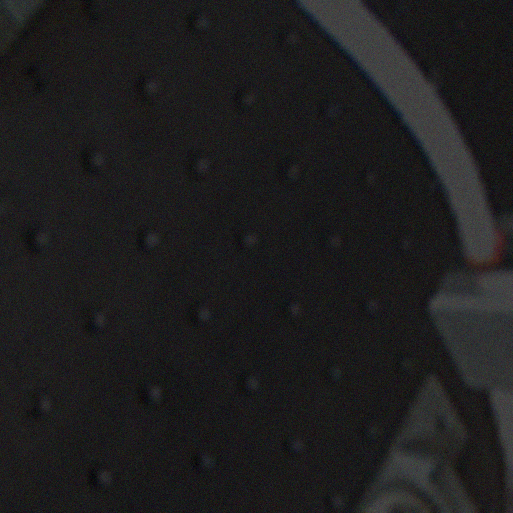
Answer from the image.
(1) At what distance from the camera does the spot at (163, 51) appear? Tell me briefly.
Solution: Maybe 0.227 meters.
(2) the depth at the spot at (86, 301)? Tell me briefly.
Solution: About 0.212 meters.
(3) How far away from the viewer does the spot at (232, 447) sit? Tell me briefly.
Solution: I'd estimate 0.238 meters.
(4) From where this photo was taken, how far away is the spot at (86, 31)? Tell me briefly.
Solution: Depth: 0.213 meters.
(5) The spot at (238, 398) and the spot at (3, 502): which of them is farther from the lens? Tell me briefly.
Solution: the spot at (238, 398)
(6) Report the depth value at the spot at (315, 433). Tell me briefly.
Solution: About 0.256 meters from the camera.
